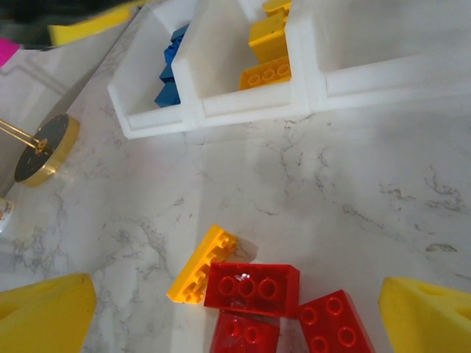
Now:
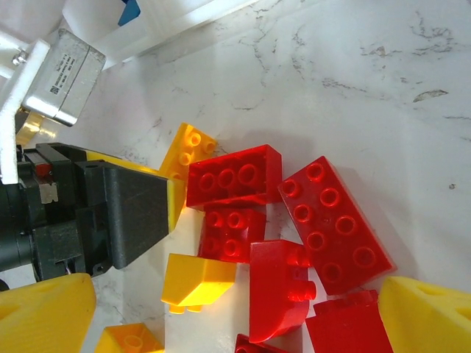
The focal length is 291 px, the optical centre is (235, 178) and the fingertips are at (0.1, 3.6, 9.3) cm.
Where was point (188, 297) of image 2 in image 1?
out of view
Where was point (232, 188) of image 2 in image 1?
[251, 299]
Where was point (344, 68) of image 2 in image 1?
[363, 199]
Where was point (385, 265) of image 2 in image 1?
out of view
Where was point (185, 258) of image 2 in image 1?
out of view
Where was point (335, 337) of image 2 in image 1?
out of view
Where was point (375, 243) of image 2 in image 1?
out of view
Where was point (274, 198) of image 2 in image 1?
[290, 315]
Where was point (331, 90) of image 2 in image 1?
[350, 218]
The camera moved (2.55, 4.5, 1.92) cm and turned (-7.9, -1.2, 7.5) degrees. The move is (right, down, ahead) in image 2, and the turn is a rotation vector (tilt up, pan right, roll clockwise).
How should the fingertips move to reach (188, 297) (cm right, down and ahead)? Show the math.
Same point in image 1: out of view, so can't triangulate
Estimated depth ≈ 16.5 cm
Right of the camera = (x - centre x) · depth / focal length = (188 - 235) · 16.5 / 291 = -2.7 cm
Down from the camera = (y - centre y) · depth / focal length = (297 - 178) · 16.5 / 291 = 6.7 cm
Offset = (right, down, depth) - fingertips = (-2.7, 6.7, 16.5) - (0.1, 3.6, 9.3) = (-2.8, 3.1, 7.2) cm
If I closed now, would that point be between the fingertips? no
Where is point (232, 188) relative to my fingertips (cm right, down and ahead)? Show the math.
Same point in image 1: (251, 299)
Lens distortion: small
Without the rotation = (251, 299) rotated by (7.9, 1.2, -7.5) degrees = (269, 251)
Parallax in y = 251 - 188 = 63 px
Pixels from centre = 251 - 178 = 73 px
Depth = (focal length · move down - pixels from centre · move ahead) / parallax = (291 · 4.5 - 73 · 1.92) / 63 = (1309.5 - 140.16) / 63 = 1169.34 / 63 = 18.6 cm
Right of the camera = (x - centre x) · depth / focal length = (232 - 235) · 18.6 / 291 = -0.2 cm
Down from the camera = (y - centre y) · depth / focal length = (188 - 178) · 18.6 / 291 = 0.6 cm
Offset = (right, down, depth) - fingertips = (-0.2, 0.6, 18.6) - (0.1, 3.6, 9.3) = (-0.3, -3.0, 9.3) cm
If I closed now, would that point be between the fingertips? no
